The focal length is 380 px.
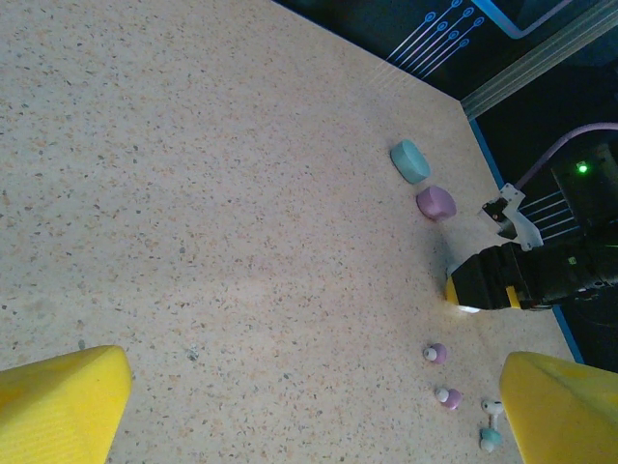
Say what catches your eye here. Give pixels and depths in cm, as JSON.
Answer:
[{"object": "pink case", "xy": [435, 202], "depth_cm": 48.3}, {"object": "white earbud", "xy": [492, 408], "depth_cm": 40.6}, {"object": "teal case", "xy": [410, 160], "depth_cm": 48.6}, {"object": "teal earbud", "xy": [490, 440], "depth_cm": 37.6}]

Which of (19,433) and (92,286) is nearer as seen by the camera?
(19,433)

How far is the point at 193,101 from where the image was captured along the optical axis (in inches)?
12.93

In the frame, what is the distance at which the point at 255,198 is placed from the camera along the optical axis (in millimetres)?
327

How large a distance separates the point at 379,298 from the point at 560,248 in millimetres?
185

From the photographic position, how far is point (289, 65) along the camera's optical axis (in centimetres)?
44.5

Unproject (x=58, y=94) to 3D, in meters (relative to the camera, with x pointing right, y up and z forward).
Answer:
(-0.171, 0.094, 0.254)

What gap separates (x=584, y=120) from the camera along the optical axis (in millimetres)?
679

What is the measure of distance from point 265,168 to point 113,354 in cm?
27.5

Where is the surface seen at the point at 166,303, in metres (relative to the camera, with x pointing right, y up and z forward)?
(-0.092, -0.046, 0.243)

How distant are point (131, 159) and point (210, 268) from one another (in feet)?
0.314

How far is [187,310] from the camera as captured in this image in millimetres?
250

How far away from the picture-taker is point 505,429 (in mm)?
416

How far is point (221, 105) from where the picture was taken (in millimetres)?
347

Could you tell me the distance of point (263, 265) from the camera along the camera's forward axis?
0.995 ft

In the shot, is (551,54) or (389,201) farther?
(551,54)

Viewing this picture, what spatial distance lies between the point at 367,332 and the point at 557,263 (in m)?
0.202

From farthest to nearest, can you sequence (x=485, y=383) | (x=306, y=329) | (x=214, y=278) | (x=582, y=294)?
(x=485, y=383) → (x=582, y=294) → (x=306, y=329) → (x=214, y=278)
